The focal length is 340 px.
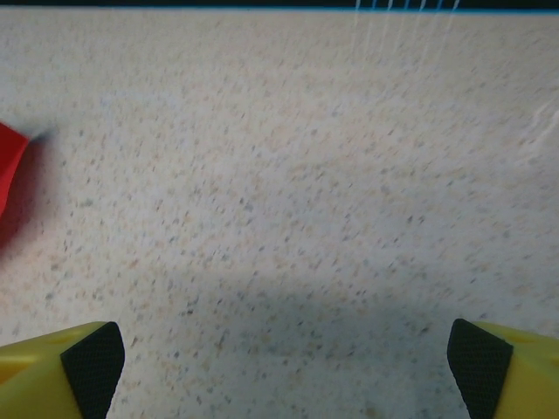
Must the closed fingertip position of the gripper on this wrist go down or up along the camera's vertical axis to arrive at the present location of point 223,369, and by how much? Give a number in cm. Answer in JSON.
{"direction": "down", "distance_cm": 3.5}

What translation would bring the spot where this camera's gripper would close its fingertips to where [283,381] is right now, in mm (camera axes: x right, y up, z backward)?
(0, -38, -54)

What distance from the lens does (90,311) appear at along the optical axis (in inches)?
6.64

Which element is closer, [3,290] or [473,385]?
[473,385]

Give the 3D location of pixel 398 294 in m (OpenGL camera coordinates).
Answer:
(0.059, -0.041, -0.170)

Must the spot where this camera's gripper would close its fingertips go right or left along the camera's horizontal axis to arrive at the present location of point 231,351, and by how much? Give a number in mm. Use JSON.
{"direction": "left", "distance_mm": 24}

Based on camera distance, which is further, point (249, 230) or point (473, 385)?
point (249, 230)

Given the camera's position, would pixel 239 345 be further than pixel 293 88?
No

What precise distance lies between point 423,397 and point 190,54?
32.4 centimetres

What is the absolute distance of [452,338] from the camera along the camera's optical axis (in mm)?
91

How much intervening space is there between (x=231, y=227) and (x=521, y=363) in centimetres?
15.3

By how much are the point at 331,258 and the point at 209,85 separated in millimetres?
189

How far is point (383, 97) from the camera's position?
0.891ft

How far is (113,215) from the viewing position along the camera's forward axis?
0.673 ft

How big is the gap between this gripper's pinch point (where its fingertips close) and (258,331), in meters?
0.072

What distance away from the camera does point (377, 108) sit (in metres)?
0.263

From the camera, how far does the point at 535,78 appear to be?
0.931 feet

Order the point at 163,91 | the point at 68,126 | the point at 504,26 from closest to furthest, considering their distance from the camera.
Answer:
1. the point at 68,126
2. the point at 163,91
3. the point at 504,26

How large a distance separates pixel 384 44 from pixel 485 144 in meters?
0.150

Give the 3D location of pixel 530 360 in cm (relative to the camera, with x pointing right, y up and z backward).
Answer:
(4.9, -2.9, -6.7)

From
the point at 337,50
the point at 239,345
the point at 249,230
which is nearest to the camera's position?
the point at 239,345

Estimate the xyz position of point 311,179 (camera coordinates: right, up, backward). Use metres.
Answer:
(0.020, 0.022, -0.219)

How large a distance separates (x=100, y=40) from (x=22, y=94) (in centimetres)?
10.1

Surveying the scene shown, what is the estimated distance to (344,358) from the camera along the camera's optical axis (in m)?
0.152

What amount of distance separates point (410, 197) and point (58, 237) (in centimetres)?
20.9

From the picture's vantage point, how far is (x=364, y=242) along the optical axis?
7.46 inches

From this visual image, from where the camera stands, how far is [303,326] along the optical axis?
0.162 meters
